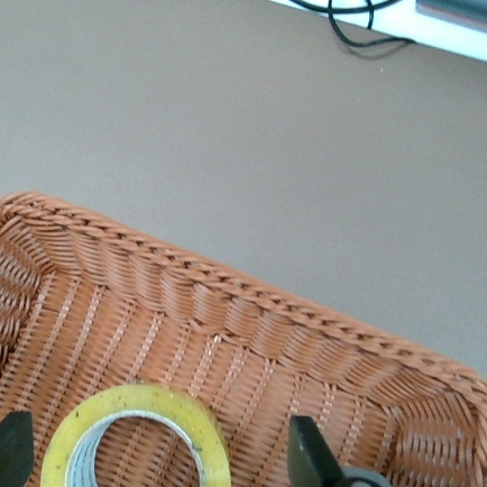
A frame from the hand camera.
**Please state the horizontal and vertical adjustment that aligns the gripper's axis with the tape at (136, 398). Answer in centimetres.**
left 2.1, then down 2.2

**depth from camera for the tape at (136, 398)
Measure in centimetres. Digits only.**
26.3

